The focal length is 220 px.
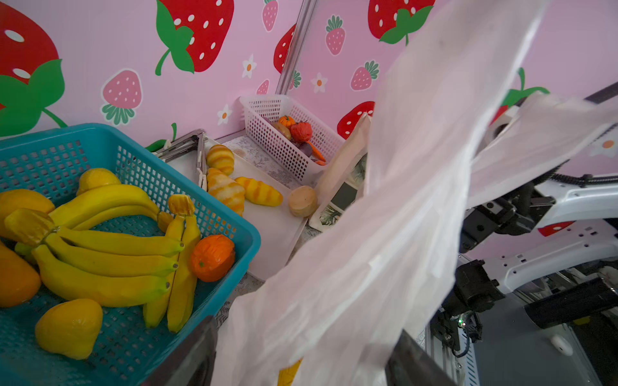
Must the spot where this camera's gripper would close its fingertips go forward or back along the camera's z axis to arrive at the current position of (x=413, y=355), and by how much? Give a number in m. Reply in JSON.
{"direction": "back", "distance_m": 0.025}

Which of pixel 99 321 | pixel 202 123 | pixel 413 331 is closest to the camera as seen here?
pixel 413 331

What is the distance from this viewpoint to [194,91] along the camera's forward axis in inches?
20.40

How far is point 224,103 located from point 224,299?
53.6cm

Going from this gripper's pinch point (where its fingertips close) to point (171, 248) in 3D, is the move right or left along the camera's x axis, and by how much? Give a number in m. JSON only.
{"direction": "left", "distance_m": 0.186}

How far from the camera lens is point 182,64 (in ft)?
1.499

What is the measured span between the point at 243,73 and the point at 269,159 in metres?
0.240

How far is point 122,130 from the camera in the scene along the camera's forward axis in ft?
1.396

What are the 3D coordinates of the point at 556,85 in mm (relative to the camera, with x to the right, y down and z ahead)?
(615, -263, 518)

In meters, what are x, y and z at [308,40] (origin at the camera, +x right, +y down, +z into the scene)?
(0.028, -0.512, 0.727)

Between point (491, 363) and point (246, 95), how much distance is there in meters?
0.945

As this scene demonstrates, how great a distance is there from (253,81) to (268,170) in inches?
10.80

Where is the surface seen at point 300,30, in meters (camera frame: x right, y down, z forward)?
(0.002, -0.528, 0.707)

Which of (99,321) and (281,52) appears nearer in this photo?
(99,321)

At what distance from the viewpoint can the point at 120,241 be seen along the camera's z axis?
1.082 ft

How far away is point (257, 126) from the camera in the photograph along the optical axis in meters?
0.658

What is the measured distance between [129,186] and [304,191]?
0.356m

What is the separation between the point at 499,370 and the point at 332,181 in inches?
22.72

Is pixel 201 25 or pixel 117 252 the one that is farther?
pixel 201 25

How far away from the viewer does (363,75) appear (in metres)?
0.695

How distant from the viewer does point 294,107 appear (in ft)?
2.701

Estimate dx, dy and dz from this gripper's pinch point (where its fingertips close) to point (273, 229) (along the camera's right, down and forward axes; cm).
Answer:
(-6.2, 1.0, 41.4)

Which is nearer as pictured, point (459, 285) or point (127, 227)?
point (127, 227)

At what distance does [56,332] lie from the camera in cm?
23.1

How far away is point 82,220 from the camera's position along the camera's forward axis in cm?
31.9

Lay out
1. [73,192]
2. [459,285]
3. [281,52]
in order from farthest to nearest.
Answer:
[281,52] > [459,285] > [73,192]

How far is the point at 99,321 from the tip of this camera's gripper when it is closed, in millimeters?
306
